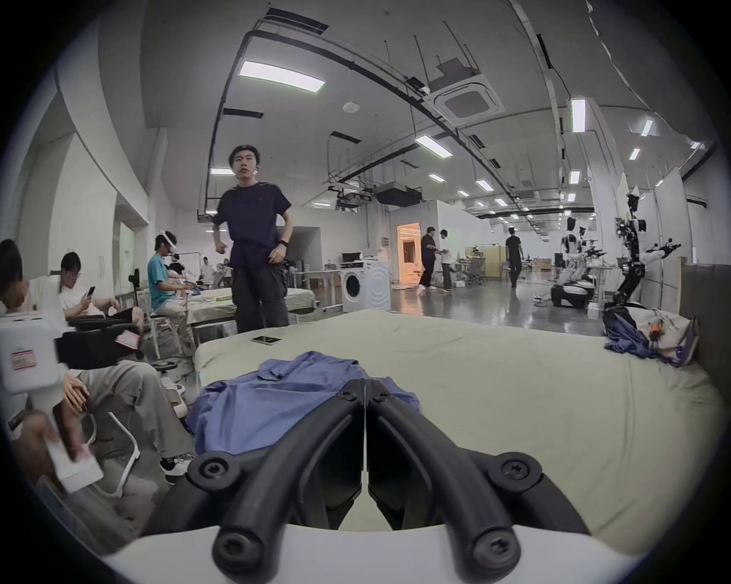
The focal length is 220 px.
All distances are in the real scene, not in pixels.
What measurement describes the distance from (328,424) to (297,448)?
17 mm

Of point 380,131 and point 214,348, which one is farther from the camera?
point 380,131

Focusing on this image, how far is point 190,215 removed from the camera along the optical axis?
667.5 cm

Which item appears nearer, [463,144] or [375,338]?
[375,338]

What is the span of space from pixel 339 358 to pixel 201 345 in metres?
0.68

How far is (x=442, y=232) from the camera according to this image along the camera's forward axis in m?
6.62

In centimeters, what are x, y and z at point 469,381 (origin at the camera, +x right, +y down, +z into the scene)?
(27.8, 23.8, 50.6)

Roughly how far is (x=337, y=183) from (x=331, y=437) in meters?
7.90

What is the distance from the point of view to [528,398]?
1.226 feet

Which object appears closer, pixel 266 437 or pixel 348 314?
pixel 266 437

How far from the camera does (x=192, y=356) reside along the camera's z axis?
1.71 m

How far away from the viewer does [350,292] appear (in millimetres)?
3476

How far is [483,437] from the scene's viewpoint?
0.980 ft

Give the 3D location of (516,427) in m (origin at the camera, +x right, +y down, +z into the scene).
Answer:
(0.294, 0.262, 0.299)

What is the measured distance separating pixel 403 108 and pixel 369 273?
181.21 inches

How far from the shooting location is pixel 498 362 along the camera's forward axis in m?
0.58

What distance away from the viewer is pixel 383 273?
11.151 feet

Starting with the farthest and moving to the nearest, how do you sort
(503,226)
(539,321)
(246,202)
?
(503,226), (539,321), (246,202)

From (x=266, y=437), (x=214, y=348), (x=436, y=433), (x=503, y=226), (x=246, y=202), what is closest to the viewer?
(x=436, y=433)

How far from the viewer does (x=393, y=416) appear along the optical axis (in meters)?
0.08

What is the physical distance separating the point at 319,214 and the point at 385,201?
2.48 m

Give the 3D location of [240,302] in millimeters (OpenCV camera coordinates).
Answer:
(-814, 63, 1266)

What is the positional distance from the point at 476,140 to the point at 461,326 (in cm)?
718.4
